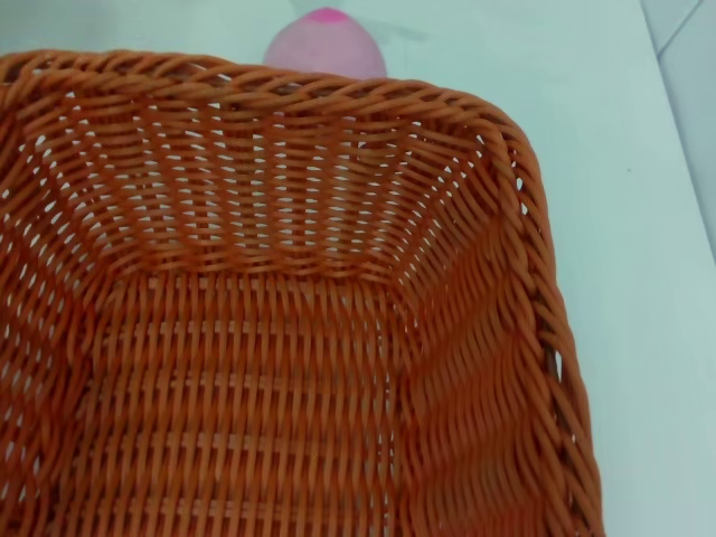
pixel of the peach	327,39
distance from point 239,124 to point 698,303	29.3 cm
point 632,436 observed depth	35.9 cm
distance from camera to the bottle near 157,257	no bottle visible
